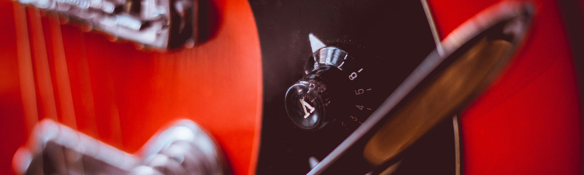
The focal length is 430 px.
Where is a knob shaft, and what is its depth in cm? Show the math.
Location: (317, 90)
Endpoints: (301, 128), (334, 47)
Span in the image = sqrt((334 - 301)^2 + (128 - 47)^2) = 87 px
True span: about 2.7 cm
Depth = focal length * true span / span in the image = 430 * 2.7 / 87 = 13.3 cm
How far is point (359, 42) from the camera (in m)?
0.132
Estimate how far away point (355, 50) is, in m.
0.133
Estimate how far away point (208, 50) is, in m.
0.170
